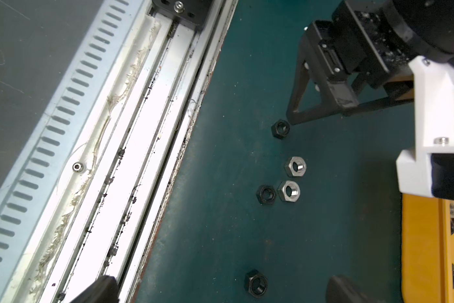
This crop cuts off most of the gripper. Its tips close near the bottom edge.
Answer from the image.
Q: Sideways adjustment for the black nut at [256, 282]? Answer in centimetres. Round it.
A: right by 4 cm
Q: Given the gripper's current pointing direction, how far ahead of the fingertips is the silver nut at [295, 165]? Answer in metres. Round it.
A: 0.21 m
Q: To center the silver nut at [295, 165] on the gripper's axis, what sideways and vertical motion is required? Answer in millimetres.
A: right by 102 mm / down by 47 mm
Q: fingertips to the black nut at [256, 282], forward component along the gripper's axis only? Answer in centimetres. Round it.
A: 11 cm
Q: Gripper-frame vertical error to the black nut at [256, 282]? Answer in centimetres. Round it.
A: down by 14 cm
